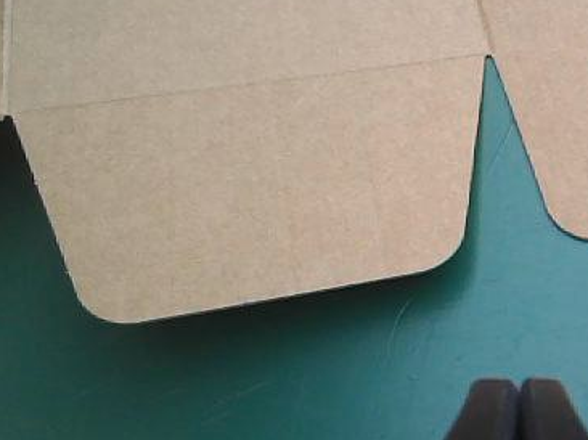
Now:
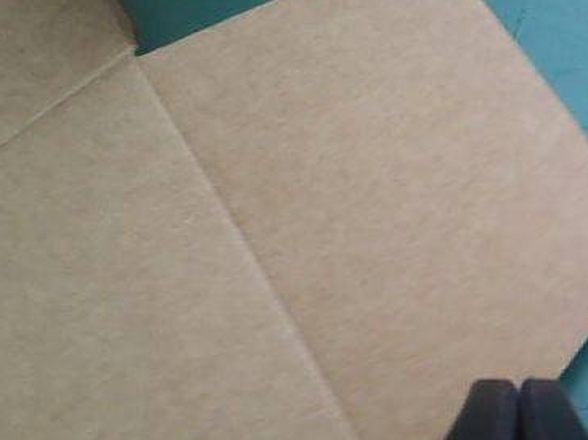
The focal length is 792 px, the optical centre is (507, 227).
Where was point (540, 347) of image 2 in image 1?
hidden
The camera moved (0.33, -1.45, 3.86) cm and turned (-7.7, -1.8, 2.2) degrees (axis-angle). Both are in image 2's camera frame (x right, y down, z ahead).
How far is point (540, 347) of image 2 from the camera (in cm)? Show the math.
Same point in image 1: hidden, so can't triangulate
Estimated depth ≈ 22.5 cm
